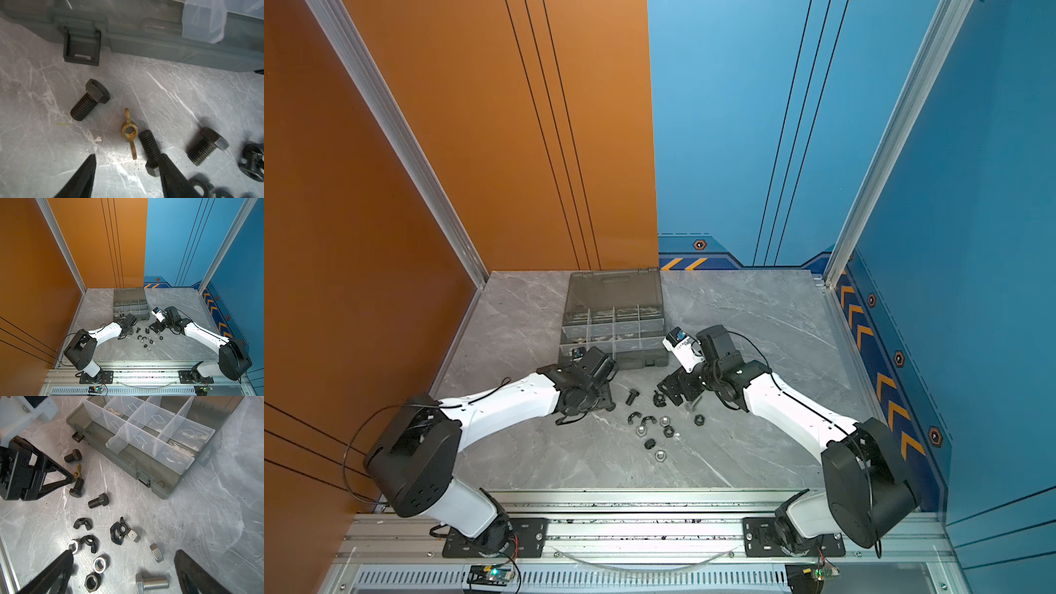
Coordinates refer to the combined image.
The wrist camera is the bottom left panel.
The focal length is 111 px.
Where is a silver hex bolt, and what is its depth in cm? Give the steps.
Position in the image: (152, 585)
Opposite edges: (136, 584), (168, 581)
Span in the image = sqrt((168 - 136)^2 + (584 - 581)^2) = 32 px
Physical span ≈ 5.0 cm
Depth = focal length * physical span / span in the image = 111 * 5.0 / 32 = 17.3 cm
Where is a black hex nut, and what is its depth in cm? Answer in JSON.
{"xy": [92, 582], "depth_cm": 19.5}
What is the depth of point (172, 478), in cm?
22.9
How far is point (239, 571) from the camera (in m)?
0.169
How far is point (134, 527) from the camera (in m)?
0.214
